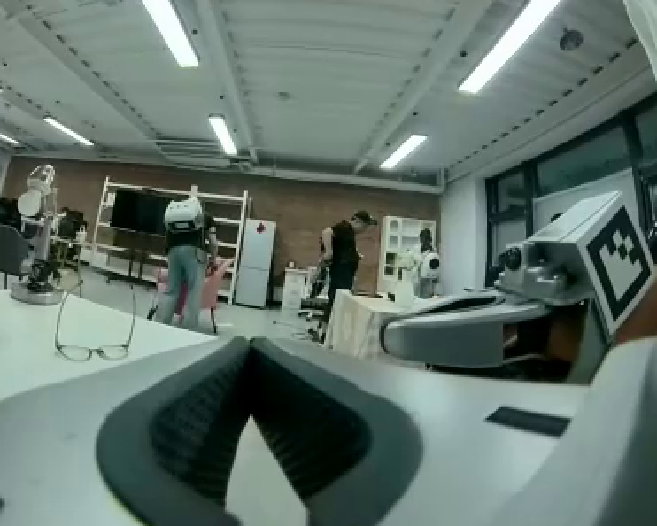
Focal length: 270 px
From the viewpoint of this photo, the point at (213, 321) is 2.88 meters away.
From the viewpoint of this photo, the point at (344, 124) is 3.58 meters away.
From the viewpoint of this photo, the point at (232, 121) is 3.43 meters away.
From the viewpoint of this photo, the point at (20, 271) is 1.31 meters away.
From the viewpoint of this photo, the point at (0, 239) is 1.14 meters away.
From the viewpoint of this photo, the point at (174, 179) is 4.34 meters away.
